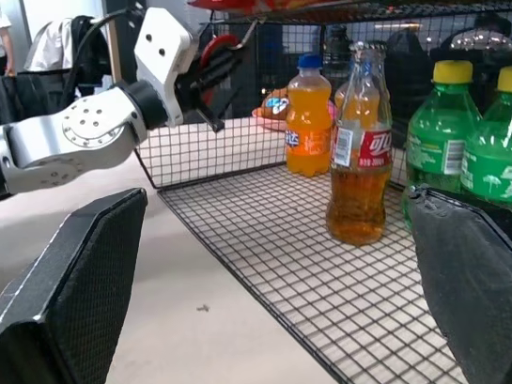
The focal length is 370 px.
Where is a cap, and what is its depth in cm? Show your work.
Pixel: (449, 71)
Endpoints: (452, 60), (452, 84)
Span in pixels = 84 − 60 = 24 px
True span ≈ 2.0 cm
Distance = focal length × true span ÷ span in pixels = 370 × 2.0 ÷ 24 = 30.8 cm
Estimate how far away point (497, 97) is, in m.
0.282
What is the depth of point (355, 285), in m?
0.288
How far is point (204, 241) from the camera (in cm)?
34.8
